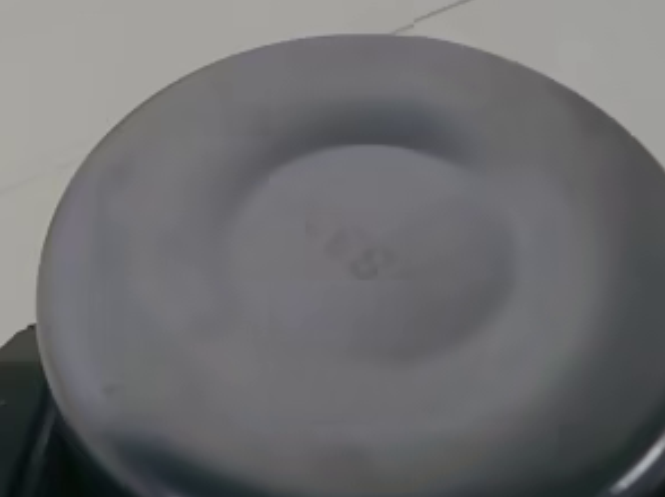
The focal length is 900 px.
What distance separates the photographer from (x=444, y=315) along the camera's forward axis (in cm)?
6.3

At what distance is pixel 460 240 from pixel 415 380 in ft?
0.038

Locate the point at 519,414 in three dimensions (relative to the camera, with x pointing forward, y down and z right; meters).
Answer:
(0.059, 0.011, 0.012)

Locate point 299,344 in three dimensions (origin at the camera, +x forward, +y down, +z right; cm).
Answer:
(6.1, 0.7, -0.2)

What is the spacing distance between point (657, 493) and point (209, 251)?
35 mm

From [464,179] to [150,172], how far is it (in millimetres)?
24

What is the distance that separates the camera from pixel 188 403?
5.9 cm

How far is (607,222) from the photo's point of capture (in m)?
0.067

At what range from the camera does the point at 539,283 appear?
0.211 ft

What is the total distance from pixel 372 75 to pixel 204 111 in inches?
0.56

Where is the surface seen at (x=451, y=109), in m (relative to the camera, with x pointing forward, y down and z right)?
(0.073, -0.011, 0.009)

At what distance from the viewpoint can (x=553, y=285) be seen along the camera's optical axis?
0.064 meters

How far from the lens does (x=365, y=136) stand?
72 mm

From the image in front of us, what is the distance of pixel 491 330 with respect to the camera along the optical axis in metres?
0.063

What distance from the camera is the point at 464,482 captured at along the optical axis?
0.057 m

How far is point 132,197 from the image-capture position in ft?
0.222

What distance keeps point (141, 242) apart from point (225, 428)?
16mm
